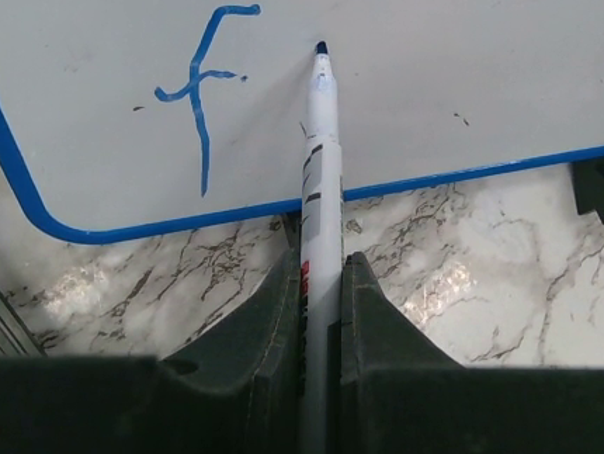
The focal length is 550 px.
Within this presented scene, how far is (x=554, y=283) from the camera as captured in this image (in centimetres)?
25.0

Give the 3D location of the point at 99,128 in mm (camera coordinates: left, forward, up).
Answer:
(57, 158, 28)

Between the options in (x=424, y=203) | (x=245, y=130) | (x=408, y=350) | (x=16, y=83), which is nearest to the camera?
(x=408, y=350)

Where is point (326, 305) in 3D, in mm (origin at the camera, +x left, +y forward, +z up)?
(-5, 118, -17)

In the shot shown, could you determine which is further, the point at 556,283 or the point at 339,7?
the point at 556,283

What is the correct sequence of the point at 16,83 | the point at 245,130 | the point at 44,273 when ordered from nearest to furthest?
the point at 16,83, the point at 245,130, the point at 44,273

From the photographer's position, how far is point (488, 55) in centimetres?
17.2

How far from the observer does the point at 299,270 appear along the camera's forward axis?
12.7 cm

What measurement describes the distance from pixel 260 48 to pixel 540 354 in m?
0.19

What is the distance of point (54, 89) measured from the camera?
0.475 feet

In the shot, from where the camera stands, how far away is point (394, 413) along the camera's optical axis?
0.115 ft

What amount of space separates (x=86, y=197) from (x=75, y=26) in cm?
5.8

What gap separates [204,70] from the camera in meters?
0.15

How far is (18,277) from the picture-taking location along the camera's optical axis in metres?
0.20

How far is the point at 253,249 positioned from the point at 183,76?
8.4cm

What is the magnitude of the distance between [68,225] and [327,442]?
121mm

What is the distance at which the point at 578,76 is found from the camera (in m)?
0.19

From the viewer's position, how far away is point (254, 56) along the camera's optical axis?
152 mm

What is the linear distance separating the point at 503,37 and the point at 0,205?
179 millimetres

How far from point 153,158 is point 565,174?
0.634 ft

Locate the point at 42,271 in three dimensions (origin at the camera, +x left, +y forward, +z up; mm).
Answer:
(90, 200, -15)

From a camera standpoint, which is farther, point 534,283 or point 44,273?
point 534,283

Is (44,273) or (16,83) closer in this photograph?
(16,83)
